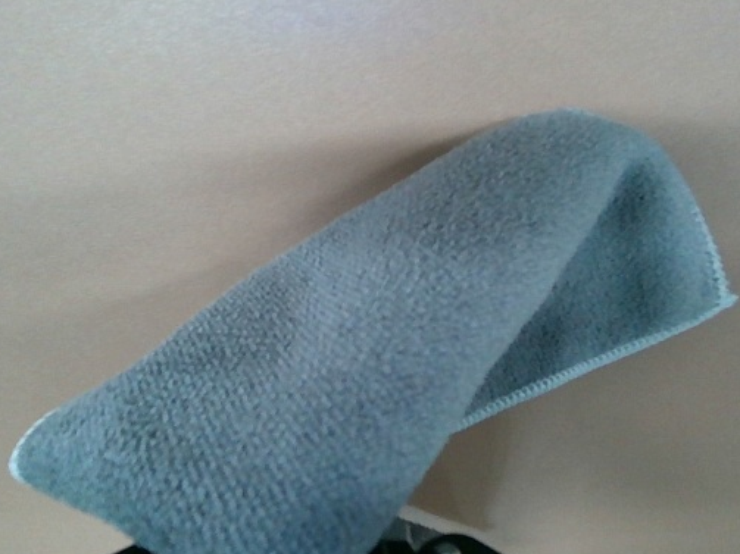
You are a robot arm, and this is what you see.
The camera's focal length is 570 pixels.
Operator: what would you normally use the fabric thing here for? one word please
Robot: cleaning
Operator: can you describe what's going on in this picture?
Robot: a fuzzy blue-grey cloth with stitched edges is bunched and folded over in front of a plain tan surface. some dark parts, probably from the gripper, peek in at the bottom edge.
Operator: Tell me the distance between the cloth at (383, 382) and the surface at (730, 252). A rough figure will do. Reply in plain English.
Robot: They're about 14 cm apart.
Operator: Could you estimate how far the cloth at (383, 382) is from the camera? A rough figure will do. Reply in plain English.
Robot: Maybe 11 cm.
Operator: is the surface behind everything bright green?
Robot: no, it's a plain tan colour
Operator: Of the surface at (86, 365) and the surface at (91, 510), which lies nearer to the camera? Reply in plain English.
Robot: the surface at (91, 510)
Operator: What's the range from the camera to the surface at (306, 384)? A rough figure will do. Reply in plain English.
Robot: About 11 cm from the camera.
